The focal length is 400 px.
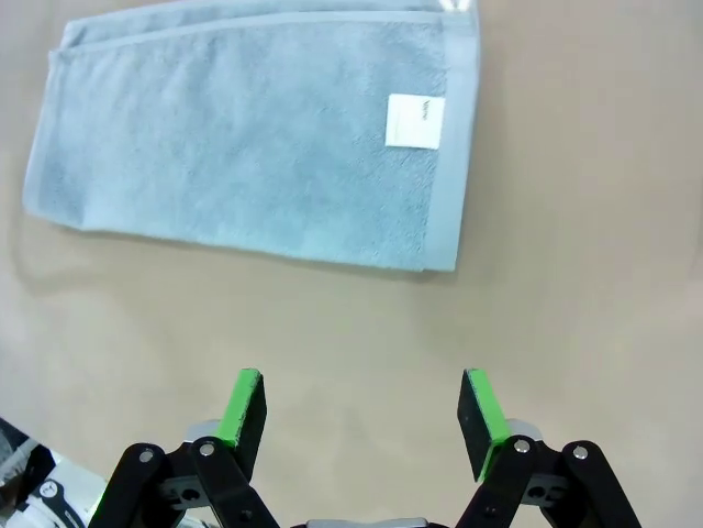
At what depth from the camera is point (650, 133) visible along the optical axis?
20.0 centimetres

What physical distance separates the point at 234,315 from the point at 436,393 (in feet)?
0.52

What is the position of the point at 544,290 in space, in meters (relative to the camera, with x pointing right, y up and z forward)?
(0.126, -0.011, 0.243)

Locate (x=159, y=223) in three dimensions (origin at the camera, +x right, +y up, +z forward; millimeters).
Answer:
(-145, 38, 272)

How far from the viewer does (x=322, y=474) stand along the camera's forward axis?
320mm

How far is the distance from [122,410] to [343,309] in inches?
10.62

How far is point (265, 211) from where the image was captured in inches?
10.15

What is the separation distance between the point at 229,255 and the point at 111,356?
177 millimetres

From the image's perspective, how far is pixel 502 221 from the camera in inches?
9.30

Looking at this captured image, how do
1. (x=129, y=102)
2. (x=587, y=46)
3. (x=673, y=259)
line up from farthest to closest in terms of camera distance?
(x=129, y=102) > (x=673, y=259) > (x=587, y=46)

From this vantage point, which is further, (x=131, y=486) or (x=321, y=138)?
(x=321, y=138)

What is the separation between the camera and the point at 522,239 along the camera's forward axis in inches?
9.34

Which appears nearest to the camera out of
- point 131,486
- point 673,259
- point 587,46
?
point 131,486

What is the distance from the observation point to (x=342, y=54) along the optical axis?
0.22 metres

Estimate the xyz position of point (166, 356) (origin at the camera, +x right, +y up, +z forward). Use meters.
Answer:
(-0.161, -0.071, 0.311)

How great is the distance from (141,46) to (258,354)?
25.6 cm

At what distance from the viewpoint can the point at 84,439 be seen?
38.1 centimetres

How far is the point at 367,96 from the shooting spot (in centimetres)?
22.7

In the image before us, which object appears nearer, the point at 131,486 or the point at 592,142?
the point at 131,486

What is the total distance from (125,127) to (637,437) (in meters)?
0.49

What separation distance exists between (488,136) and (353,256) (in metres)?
0.11

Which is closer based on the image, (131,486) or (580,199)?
(131,486)

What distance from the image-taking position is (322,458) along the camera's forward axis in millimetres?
314
